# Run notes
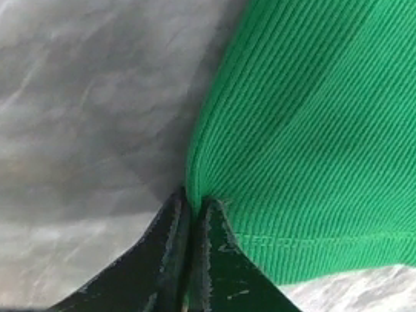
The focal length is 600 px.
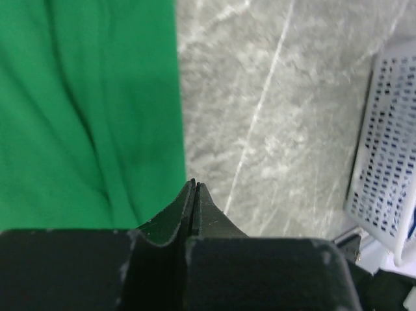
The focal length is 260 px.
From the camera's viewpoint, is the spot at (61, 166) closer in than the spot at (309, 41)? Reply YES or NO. YES.
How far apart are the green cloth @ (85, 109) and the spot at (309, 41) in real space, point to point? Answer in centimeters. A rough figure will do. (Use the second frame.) About 26 centimetres.
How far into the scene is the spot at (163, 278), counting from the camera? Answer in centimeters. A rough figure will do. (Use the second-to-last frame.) About 9 centimetres.
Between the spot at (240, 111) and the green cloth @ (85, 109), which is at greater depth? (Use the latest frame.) The spot at (240, 111).
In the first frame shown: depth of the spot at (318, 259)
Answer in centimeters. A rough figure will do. About 18 centimetres.
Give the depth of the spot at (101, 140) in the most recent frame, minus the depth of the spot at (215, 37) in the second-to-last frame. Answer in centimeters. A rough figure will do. 8 centimetres.
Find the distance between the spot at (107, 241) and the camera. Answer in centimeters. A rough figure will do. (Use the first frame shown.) About 16 centimetres.
